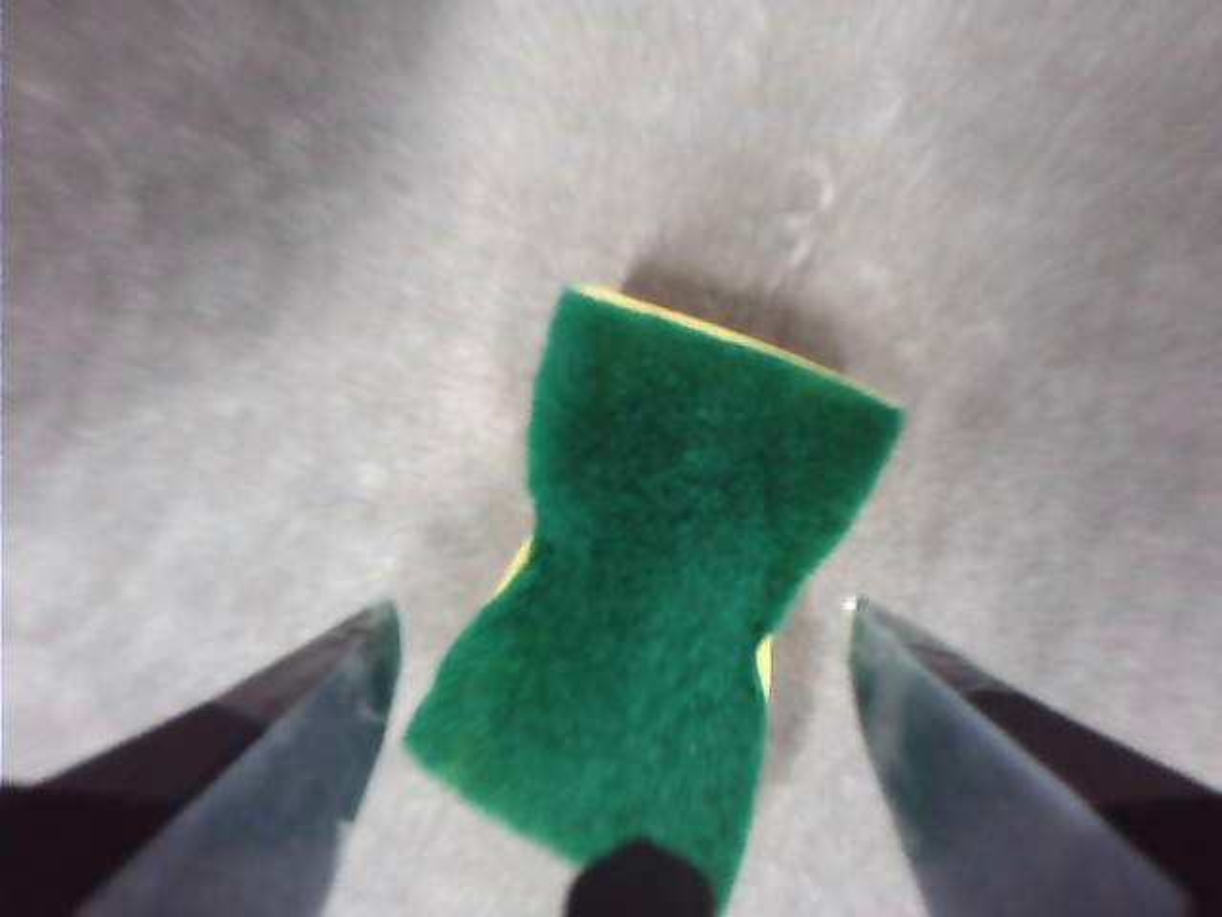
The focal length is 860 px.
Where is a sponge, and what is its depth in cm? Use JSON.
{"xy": [707, 459], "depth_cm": 15.6}
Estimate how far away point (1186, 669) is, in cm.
17.6
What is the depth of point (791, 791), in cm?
18.7
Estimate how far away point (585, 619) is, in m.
0.159
